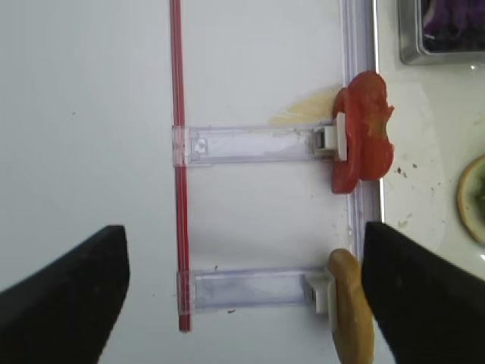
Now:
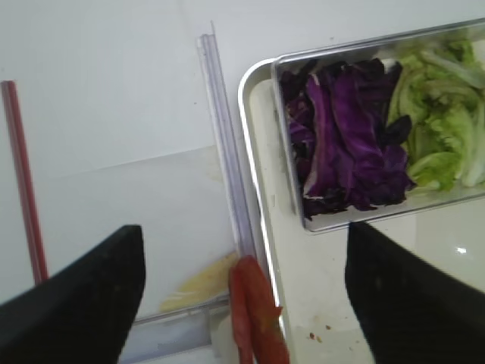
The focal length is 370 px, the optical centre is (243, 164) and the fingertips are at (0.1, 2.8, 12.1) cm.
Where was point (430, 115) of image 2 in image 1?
out of view
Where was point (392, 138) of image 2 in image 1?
out of view
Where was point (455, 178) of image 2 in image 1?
out of view
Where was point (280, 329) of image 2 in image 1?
[386, 133]
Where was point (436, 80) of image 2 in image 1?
out of view
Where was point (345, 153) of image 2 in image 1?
out of view
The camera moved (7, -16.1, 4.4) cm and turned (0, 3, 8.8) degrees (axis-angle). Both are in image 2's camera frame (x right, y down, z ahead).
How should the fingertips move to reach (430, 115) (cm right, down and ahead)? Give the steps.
In image 1: out of view, so can't triangulate
Estimated depth ≈ 30.6 cm
Right of the camera ≈ 15.3 cm
Down from the camera ≈ -4.0 cm
From the fingertips = (right, down, depth) − fingertips = (15.3, -4.0, 30.6) − (0.1, 2.8, 12.1) = (15.2, -6.8, 18.5) cm
If I closed now, would that point be between the fingertips? no
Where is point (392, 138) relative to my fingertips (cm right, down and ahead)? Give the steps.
In image 1: out of view, so can't triangulate
Estimated depth ≈ 30.3 cm
Right of the camera = (x − centre x) × depth ÷ focal length = (392 − 243) × 30.3 ÷ 370 = 12.2 cm
Down from the camera = (y − centre y) × depth ÷ focal length = (138 − 164) × 30.3 ÷ 370 = -2.1 cm
From the fingertips = (right, down, depth) − fingertips = (12.2, -2.1, 30.3) − (0.1, 2.8, 12.1) = (12.1, -4.9, 18.2) cm
If I closed now, would that point be between the fingertips? no
